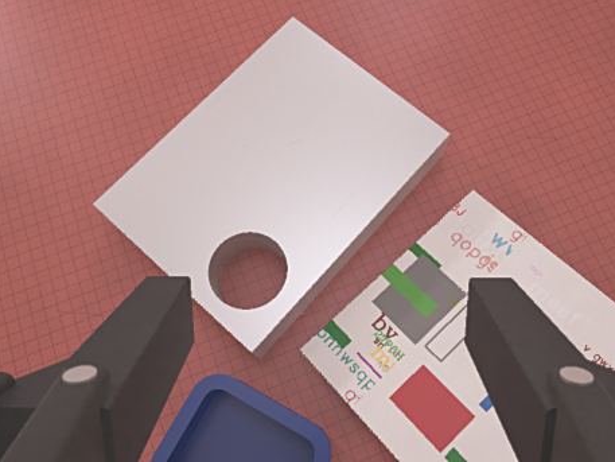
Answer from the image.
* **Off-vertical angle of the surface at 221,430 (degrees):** 90°
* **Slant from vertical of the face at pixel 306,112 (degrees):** 90°
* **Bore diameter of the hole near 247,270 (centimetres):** 4.9 cm
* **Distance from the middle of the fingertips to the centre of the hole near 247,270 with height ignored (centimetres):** 8.7 cm
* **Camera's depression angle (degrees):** 72°
